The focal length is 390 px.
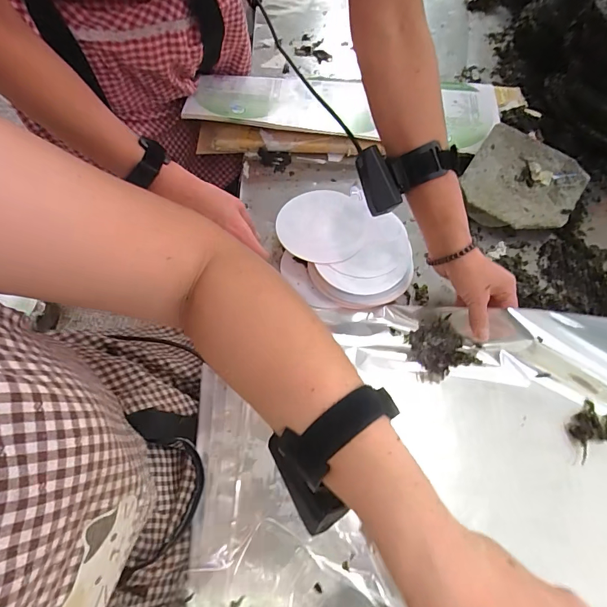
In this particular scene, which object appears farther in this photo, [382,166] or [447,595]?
[382,166]

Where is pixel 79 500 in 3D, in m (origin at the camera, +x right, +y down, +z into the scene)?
(-0.110, 0.096, 0.194)

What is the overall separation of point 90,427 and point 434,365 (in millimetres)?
363

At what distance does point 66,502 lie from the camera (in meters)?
0.184

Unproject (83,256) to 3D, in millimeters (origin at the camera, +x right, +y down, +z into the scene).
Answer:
(-111, -24, 198)

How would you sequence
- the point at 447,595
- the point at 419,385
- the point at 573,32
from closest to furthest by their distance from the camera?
the point at 447,595
the point at 419,385
the point at 573,32

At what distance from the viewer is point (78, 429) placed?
0.195m

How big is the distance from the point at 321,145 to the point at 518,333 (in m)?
0.384

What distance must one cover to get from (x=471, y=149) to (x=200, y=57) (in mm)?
415

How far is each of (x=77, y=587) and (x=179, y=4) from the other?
1.787 ft

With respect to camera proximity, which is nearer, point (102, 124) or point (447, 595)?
point (447, 595)

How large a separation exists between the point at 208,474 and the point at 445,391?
0.283 meters

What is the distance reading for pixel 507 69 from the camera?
0.711 meters

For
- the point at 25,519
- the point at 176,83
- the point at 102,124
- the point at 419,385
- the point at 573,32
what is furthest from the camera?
the point at 573,32

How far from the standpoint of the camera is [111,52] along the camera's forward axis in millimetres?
432

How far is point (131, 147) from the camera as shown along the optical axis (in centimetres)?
39.2

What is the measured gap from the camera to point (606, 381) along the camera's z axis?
1.460 feet

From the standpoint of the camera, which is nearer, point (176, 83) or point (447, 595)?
point (447, 595)

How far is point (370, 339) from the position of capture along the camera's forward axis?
0.490 metres

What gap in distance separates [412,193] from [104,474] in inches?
14.64

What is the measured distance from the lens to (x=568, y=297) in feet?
1.683

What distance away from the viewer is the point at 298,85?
60.7 centimetres

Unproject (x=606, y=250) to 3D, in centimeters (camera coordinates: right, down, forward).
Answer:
(41.4, -7.3, 54.0)
